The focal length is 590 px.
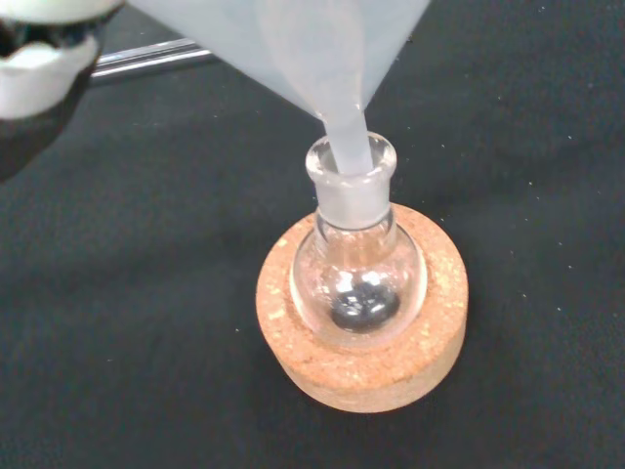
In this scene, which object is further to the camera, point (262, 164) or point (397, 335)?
point (262, 164)

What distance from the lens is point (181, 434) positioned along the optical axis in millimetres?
230

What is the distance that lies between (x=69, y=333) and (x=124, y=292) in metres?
0.028

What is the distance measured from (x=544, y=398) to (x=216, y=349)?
0.418 ft

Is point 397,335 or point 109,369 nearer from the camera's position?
point 397,335

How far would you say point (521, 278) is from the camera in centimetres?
24.2

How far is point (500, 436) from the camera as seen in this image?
0.694ft

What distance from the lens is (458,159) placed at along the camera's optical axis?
27.9cm

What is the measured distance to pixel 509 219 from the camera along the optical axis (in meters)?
0.258

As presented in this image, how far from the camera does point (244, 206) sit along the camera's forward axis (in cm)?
28.5

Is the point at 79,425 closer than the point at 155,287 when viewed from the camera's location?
Yes

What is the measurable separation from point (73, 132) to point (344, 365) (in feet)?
0.712

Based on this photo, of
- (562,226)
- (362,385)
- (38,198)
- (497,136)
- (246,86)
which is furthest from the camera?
(246,86)

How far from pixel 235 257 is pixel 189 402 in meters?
0.067

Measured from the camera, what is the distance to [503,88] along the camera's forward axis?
0.979 feet

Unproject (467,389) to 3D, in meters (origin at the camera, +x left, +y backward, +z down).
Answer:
(-0.056, -0.222, 0.057)

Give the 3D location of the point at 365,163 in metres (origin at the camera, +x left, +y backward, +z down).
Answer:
(-0.014, -0.165, -0.020)

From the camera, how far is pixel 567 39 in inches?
12.16

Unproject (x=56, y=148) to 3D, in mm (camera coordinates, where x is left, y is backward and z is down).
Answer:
(141, -327, -48)

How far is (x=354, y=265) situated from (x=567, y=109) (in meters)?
0.152

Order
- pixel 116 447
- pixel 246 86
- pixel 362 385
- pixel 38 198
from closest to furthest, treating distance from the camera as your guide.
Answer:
pixel 362 385 < pixel 116 447 < pixel 38 198 < pixel 246 86

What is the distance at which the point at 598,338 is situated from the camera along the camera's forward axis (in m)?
0.225

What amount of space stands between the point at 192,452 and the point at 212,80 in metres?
0.202
